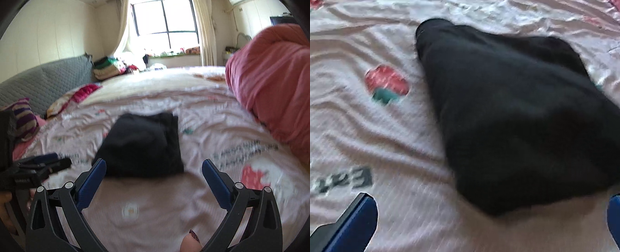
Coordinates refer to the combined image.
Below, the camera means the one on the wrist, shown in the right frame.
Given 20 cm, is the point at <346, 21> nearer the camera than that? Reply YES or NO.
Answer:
NO
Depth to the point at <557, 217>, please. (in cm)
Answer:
22.5
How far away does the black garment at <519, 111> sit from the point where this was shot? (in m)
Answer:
0.227
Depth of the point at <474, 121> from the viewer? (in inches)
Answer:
8.6
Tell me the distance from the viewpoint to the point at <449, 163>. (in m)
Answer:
0.226
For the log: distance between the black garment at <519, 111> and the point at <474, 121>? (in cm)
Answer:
3.8
